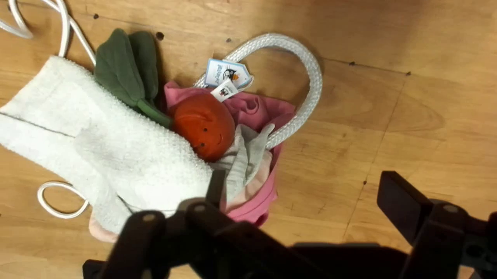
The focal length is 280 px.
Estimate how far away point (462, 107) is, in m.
0.35
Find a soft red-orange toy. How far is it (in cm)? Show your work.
Pixel: (202, 118)
Endpoints: (181, 101), (228, 147)
Apparent size = sqrt((228 - 181)^2 + (147 - 101)^2) = 66 px
Real size: about 6.7 cm
Distance from the camera = focal length * real size / apparent size = 280 * 6.7 / 66 = 28.4 cm
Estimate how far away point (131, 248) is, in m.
0.09
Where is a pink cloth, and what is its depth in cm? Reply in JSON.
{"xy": [256, 111], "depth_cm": 31.7}
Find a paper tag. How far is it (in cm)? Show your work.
Pixel: (223, 70)
Endpoints: (206, 71), (251, 78)
Apparent size = sqrt((251 - 206)^2 + (78 - 71)^2) = 46 px
Real size: about 5.3 cm
Distance from the camera = focal length * real size / apparent size = 280 * 5.3 / 46 = 32.3 cm
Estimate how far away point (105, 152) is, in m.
0.30
